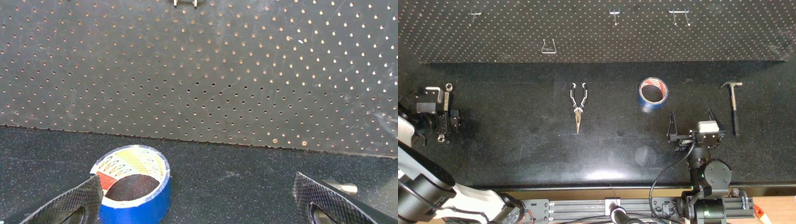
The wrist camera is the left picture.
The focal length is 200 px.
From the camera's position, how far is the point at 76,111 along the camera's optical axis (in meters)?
0.347

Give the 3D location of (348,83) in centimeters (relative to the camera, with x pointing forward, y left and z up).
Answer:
(31.1, -23.3, 4.8)

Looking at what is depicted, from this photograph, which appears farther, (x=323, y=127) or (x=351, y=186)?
(x=323, y=127)

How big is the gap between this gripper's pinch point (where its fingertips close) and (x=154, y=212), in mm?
148

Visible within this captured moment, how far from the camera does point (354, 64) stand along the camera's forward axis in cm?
30.2

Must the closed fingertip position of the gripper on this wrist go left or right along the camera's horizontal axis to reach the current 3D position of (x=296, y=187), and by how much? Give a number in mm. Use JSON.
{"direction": "right", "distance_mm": 47}

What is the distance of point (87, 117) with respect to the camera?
35.1 centimetres

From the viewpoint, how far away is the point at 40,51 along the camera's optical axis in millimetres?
314

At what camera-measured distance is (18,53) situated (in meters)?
0.316

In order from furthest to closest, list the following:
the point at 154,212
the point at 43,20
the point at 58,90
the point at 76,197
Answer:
the point at 58,90 → the point at 43,20 → the point at 154,212 → the point at 76,197

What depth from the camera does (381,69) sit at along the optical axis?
0.303m

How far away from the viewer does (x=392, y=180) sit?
0.310 metres

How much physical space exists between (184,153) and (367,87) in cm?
30.4

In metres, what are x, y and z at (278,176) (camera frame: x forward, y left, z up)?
(0.303, -0.120, -0.093)

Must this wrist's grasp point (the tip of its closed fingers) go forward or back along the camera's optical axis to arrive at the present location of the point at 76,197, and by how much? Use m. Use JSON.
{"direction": "back", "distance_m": 0.022}

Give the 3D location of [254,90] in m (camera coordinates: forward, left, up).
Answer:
(0.321, -0.090, 0.037)

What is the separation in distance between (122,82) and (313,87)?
0.301m

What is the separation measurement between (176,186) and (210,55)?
0.193m

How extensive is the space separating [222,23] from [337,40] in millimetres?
168

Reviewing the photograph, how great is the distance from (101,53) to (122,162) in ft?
0.558

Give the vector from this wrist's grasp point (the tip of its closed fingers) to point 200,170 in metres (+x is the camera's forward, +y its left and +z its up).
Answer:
(0.205, -0.004, -0.053)

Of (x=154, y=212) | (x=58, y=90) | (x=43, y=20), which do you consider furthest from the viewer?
(x=58, y=90)

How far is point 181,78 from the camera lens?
12.56 inches

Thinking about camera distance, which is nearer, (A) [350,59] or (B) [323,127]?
(A) [350,59]

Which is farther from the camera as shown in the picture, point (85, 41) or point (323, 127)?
point (323, 127)

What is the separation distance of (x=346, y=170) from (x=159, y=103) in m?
0.319

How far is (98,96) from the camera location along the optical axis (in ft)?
1.104
